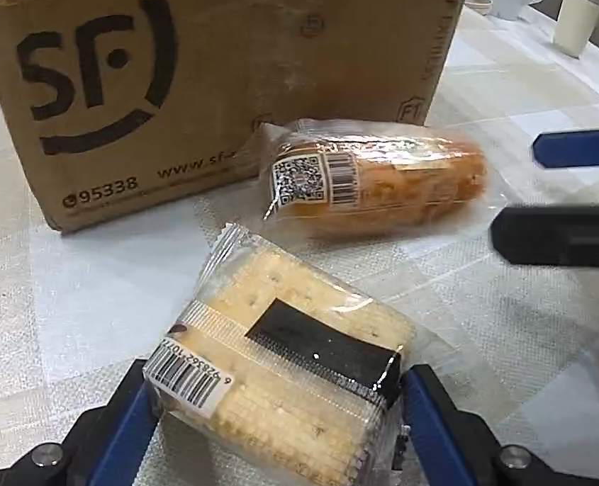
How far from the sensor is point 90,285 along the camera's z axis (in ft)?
0.608

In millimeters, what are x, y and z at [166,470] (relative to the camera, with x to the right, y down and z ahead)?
(-45, 79, 131)

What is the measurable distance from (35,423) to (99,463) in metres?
0.100

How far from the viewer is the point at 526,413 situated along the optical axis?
0.160 metres

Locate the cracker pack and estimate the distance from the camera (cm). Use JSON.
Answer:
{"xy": [288, 371], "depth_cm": 11.1}

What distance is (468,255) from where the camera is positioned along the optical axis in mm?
218

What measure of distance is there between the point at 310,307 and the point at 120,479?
0.070 m

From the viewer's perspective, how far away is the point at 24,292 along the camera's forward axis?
17.7 cm

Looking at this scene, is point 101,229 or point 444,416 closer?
point 444,416

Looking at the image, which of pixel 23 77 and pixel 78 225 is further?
pixel 78 225

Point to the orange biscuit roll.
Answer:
(381,187)

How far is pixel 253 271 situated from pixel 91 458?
7.5 centimetres

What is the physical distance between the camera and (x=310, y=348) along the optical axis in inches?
4.55

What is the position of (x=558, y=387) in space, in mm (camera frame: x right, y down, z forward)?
(122, 66, 169)

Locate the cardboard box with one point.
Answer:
(189,81)

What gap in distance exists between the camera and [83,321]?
173 mm

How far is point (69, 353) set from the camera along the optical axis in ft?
0.529

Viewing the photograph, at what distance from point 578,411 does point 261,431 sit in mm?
156

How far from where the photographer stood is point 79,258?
0.195m
